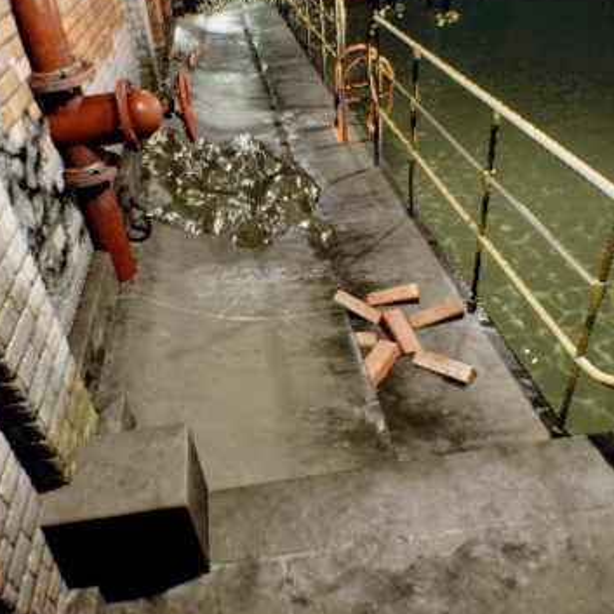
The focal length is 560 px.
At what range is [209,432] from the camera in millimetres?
2667

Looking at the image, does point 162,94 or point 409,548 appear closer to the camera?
point 409,548

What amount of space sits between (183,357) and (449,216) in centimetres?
1275

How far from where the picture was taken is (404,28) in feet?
58.5

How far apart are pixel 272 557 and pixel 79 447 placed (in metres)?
0.84

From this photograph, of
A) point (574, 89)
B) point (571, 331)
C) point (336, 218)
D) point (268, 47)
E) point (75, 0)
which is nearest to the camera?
point (75, 0)

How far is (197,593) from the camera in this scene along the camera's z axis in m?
2.07

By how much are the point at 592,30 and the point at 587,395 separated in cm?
1299

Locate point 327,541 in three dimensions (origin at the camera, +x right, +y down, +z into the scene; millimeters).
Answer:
(66, 893, 2196)

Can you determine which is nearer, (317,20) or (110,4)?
(110,4)

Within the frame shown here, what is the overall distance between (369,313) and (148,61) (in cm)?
393

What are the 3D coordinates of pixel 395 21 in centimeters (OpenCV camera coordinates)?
(258, -858, 1660)

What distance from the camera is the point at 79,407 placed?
2096mm

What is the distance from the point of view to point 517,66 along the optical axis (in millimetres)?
19285

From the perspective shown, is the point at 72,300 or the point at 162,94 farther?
the point at 162,94

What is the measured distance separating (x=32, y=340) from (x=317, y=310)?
80.0 inches

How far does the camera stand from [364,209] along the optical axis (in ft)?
15.5

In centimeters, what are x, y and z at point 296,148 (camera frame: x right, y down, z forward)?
(-14, -169, 584)

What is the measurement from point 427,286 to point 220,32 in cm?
824

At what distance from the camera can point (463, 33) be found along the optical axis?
18289mm

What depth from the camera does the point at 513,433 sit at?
2.88 metres

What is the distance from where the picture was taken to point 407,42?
386cm

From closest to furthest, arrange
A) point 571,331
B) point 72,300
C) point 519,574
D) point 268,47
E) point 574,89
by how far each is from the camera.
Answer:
point 519,574, point 72,300, point 268,47, point 571,331, point 574,89
